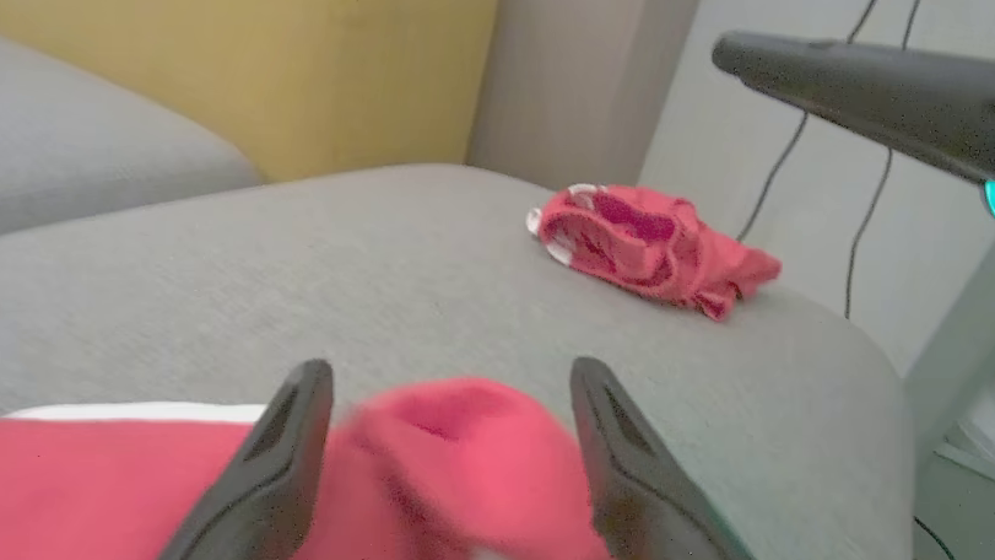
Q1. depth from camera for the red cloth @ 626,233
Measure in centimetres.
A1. About 40.4 cm

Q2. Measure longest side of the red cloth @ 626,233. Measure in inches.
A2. About 6.7 in

